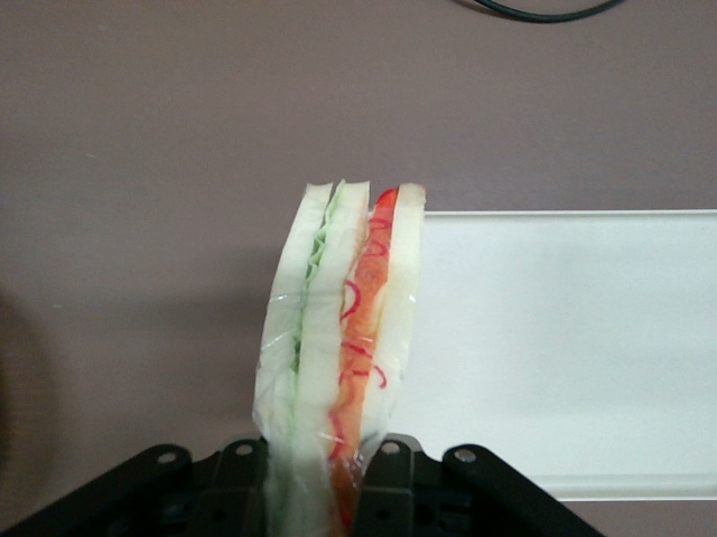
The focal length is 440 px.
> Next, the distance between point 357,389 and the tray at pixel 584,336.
Roughly 340mm in a straight line.
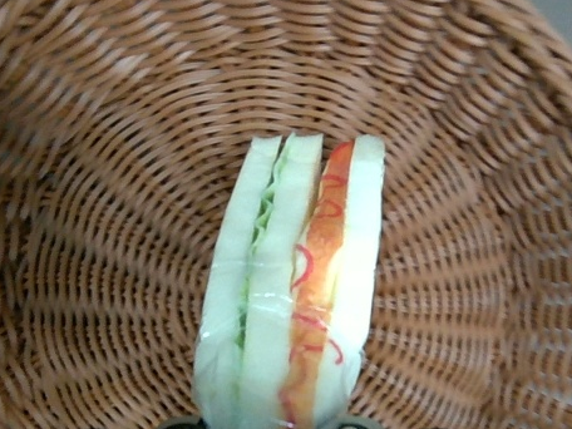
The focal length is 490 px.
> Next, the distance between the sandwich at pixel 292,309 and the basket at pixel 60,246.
Roughly 130mm in a straight line.
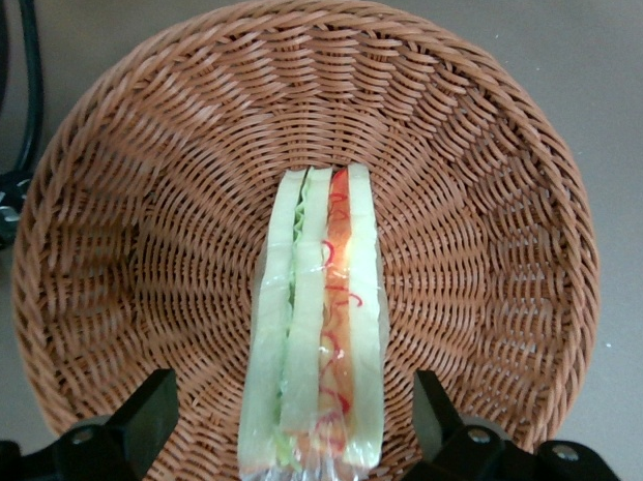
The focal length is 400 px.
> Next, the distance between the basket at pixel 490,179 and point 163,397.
Roughly 195mm in a straight line.
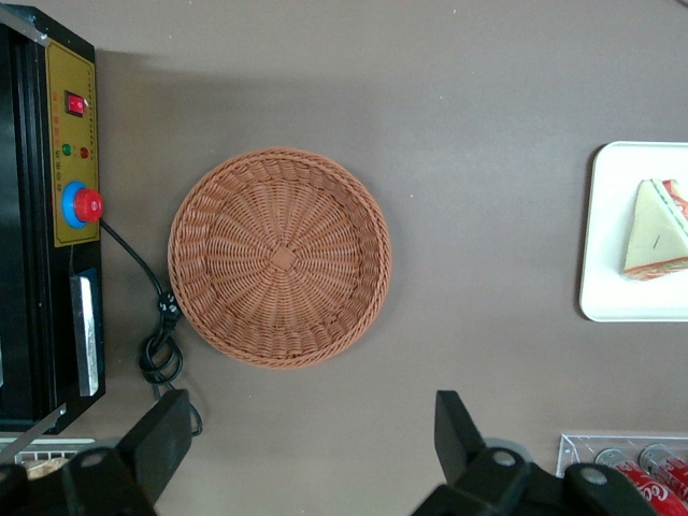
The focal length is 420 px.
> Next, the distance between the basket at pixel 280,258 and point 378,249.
Roughly 141mm in a straight line.
